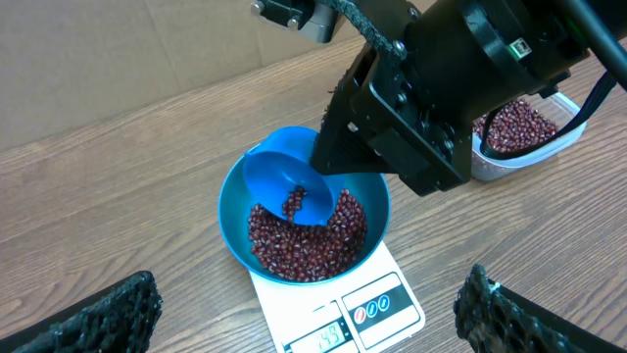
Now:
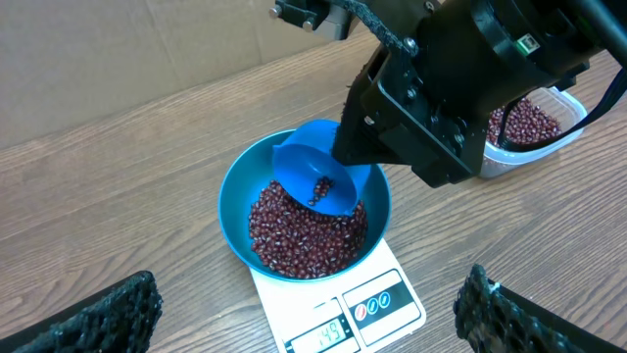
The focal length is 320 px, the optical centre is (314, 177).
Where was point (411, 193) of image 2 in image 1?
[411, 196]
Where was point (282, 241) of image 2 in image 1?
[282, 244]
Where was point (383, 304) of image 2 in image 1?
[382, 307]
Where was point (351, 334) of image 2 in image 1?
[350, 338]
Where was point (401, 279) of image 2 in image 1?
[400, 283]
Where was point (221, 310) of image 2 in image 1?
[221, 313]
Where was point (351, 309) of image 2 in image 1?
[350, 312]
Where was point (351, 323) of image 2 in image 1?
[350, 326]
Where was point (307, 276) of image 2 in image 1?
[306, 279]
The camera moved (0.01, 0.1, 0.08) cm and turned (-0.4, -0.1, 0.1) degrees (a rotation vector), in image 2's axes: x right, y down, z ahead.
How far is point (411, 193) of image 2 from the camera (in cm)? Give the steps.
Same point in image 1: (411, 196)
Lens distortion: small
Without the rotation = (411, 196) rotated by (0.4, 0.1, -0.1) degrees = (412, 194)
Parallax in x = 412 - 411 = 1 px, too small to triangulate
Estimated depth ≈ 42.7 cm
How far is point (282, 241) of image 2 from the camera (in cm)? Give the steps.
Same point in image 1: (282, 244)
Lens distortion: small
Without the rotation = (282, 244) rotated by (0.4, 0.1, -0.1) degrees = (283, 242)
Parallax in x = 283 - 282 = 1 px, too small to triangulate
Estimated depth ≈ 33.1 cm
